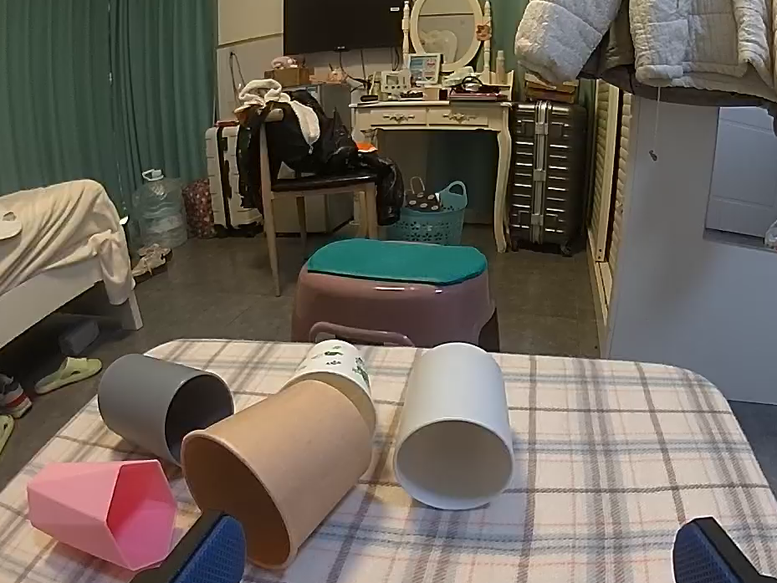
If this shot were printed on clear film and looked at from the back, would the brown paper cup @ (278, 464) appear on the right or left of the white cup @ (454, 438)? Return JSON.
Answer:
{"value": "right"}
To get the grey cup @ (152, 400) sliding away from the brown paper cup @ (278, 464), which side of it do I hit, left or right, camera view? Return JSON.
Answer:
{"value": "right"}
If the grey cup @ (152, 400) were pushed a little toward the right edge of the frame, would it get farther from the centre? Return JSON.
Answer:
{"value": "no"}
